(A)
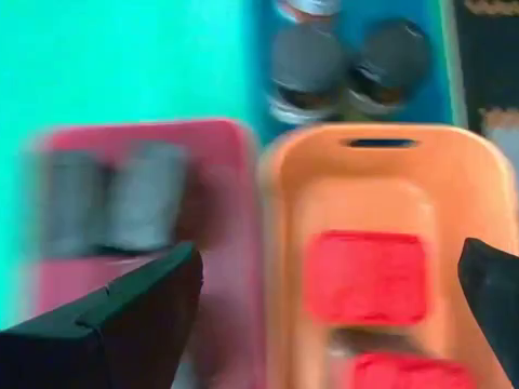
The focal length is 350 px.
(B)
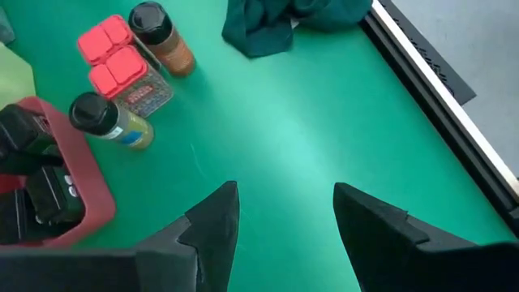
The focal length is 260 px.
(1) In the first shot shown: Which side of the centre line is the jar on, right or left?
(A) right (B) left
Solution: A
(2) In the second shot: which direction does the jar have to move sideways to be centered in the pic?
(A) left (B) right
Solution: B
